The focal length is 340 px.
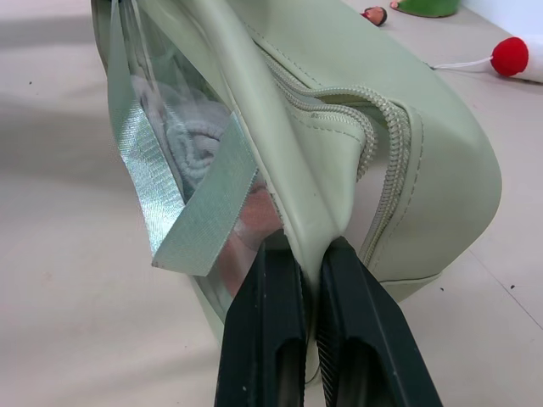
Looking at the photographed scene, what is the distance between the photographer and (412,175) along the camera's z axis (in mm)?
91

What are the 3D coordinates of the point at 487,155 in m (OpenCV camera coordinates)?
(0.067, -0.015, 0.102)

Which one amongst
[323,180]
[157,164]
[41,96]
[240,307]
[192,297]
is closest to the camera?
[240,307]

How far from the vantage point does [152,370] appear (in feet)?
0.580

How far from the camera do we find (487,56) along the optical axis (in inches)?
18.52

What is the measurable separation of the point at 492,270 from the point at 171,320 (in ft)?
0.717

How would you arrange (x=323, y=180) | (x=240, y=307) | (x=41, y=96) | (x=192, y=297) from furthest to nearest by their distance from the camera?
(x=41, y=96), (x=192, y=297), (x=323, y=180), (x=240, y=307)

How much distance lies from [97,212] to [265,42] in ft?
0.581

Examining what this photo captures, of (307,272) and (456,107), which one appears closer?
(307,272)

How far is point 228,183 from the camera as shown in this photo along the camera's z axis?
96 millimetres

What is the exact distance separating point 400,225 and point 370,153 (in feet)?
0.088

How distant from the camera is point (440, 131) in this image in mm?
90

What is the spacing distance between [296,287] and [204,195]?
0.161 ft

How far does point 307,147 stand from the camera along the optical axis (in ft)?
0.297

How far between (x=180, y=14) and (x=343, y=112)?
0.221ft

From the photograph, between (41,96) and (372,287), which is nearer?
(372,287)

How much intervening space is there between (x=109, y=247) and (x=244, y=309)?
18.4 centimetres

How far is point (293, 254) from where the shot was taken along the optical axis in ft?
0.239

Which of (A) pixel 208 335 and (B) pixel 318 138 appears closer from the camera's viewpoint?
(B) pixel 318 138

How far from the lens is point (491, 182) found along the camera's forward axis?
0.105 m

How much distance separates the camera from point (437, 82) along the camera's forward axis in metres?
0.109

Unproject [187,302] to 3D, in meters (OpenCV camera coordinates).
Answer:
(-0.049, 0.059, 0.202)

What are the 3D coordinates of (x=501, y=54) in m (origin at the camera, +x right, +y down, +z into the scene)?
(0.300, -0.195, 0.428)
